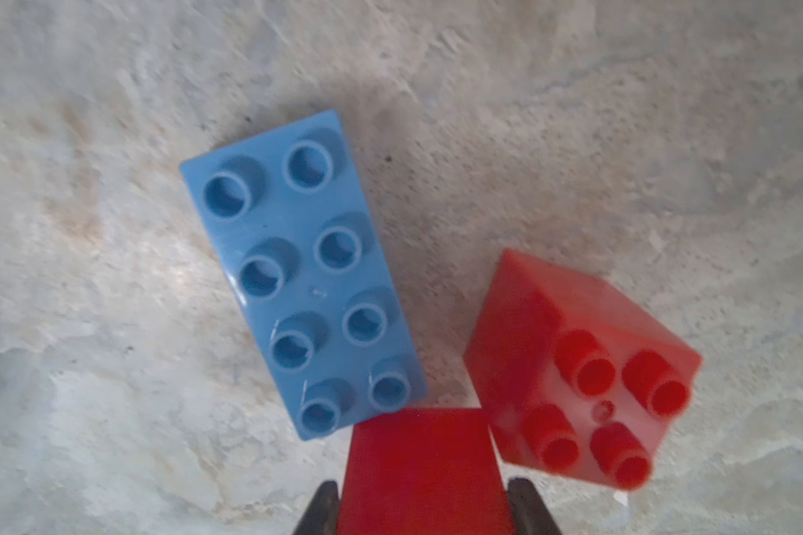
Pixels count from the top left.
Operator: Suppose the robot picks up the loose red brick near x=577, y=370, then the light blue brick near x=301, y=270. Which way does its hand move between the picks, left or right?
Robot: left
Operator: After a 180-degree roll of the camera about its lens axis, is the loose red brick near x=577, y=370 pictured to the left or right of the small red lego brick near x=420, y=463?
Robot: left
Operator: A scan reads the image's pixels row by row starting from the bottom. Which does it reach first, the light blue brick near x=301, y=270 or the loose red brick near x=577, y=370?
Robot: the loose red brick
